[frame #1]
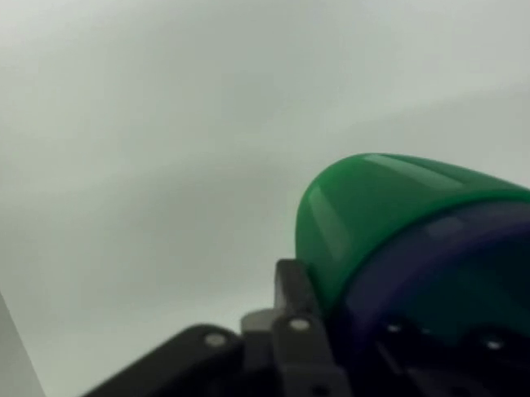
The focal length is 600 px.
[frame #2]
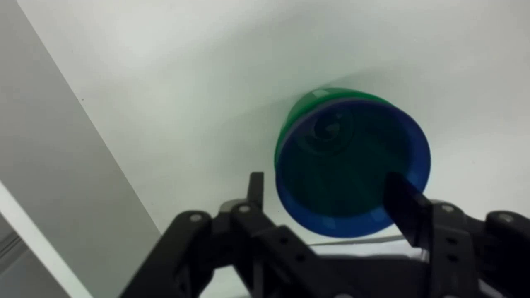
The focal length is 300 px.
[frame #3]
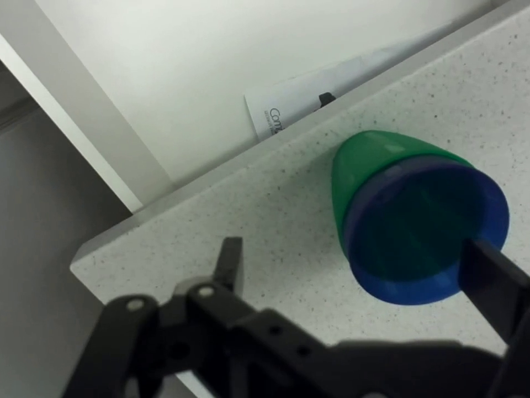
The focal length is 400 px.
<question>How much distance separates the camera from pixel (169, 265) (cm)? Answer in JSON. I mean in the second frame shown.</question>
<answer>{"result_cm": 9.0}</answer>
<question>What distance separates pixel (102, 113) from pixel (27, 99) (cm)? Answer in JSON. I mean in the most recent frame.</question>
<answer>{"result_cm": 17.7}</answer>
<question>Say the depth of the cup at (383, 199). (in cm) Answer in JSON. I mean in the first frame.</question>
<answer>{"result_cm": 15.3}</answer>
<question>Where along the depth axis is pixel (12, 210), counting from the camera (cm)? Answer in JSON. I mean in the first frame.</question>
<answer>{"result_cm": 32.8}</answer>
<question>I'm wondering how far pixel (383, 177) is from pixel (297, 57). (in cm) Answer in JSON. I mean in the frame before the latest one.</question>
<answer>{"result_cm": 10.8}</answer>
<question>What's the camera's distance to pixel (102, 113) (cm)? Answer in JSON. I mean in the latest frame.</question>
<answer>{"result_cm": 37.9}</answer>
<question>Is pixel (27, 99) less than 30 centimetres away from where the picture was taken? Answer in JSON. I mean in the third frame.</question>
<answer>{"result": false}</answer>
